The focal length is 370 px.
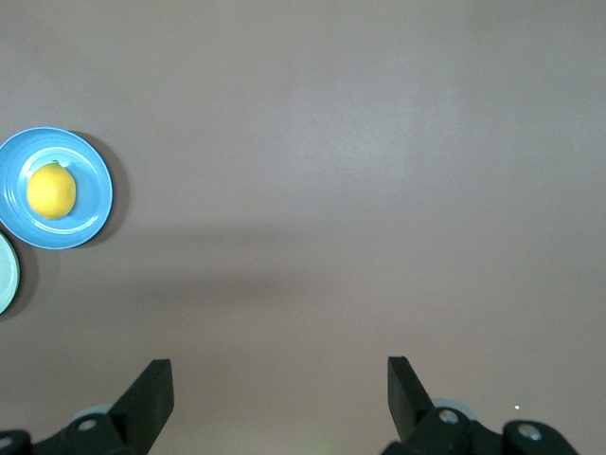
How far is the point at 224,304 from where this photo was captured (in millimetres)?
646

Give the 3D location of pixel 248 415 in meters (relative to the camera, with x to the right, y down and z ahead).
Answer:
(-0.105, 0.346, 0.677)

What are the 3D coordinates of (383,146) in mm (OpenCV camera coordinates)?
(131, -137, 610)

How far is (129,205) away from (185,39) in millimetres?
287

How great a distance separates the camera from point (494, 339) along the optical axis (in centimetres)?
66.1

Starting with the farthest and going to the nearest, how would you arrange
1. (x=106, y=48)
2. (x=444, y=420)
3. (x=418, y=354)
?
(x=418, y=354) > (x=106, y=48) > (x=444, y=420)

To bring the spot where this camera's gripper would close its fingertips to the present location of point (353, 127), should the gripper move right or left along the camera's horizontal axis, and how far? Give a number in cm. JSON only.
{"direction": "right", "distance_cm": 9.1}

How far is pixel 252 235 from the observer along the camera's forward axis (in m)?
0.629

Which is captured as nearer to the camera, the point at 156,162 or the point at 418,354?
the point at 156,162

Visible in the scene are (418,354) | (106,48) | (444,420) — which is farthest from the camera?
(418,354)

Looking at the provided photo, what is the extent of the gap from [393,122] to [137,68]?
426mm

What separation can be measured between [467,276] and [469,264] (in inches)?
0.81

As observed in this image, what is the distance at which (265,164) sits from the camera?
0.613 metres

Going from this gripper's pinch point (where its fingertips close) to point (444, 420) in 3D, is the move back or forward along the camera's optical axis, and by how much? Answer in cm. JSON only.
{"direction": "back", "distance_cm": 6.1}

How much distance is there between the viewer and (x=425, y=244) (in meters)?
0.635

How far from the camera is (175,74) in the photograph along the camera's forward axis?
0.591 m

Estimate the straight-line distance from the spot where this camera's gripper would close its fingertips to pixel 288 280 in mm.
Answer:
478

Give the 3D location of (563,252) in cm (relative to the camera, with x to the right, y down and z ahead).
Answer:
(45.6, 4.2, 64.0)

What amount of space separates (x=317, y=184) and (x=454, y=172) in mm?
233

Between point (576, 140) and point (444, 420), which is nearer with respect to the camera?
point (444, 420)

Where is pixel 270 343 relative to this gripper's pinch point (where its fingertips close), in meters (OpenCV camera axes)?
(-0.052, 0.146, 0.493)

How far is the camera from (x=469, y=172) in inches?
24.33

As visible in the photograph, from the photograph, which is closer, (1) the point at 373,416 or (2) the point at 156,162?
(2) the point at 156,162

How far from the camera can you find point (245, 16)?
0.579 metres

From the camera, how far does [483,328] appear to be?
658 millimetres

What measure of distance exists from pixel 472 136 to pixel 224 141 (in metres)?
0.414

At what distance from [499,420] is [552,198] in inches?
16.60
